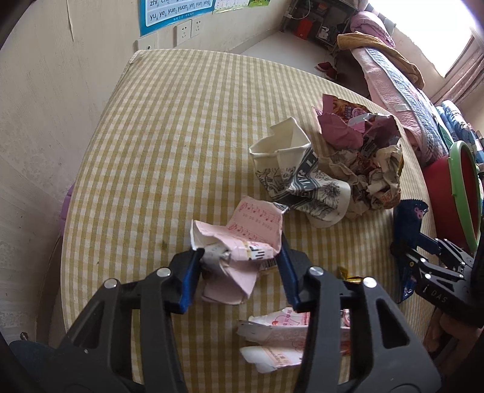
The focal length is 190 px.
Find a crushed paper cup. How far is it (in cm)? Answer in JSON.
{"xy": [237, 248], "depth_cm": 9.4}
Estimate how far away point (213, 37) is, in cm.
66.0
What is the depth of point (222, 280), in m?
0.10
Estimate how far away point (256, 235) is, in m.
0.11
